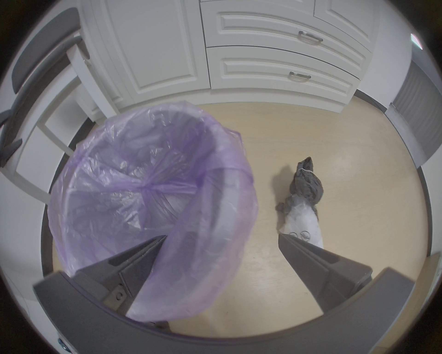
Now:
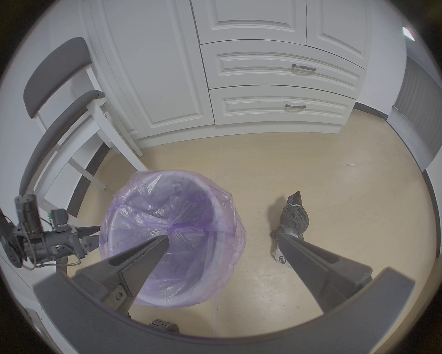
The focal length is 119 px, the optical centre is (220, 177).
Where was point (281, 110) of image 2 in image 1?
[285, 78]
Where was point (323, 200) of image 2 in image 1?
[330, 173]
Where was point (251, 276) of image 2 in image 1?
[255, 259]
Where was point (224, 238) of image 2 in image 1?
[238, 182]
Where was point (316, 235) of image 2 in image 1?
[325, 211]
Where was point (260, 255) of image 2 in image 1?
[265, 232]
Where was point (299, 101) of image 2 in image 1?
[304, 71]
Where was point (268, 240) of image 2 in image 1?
[274, 214]
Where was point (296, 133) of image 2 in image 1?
[298, 106]
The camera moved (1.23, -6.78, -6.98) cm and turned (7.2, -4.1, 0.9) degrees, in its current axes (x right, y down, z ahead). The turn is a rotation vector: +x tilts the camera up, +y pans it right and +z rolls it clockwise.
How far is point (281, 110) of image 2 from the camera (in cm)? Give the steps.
In image 1: (285, 78)
Lens distortion: too large to triangulate
Estimated depth ≈ 49.4 cm
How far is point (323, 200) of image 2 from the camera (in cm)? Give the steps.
In image 1: (330, 173)
Lens distortion: too large to triangulate
Estimated depth ≈ 37.1 cm
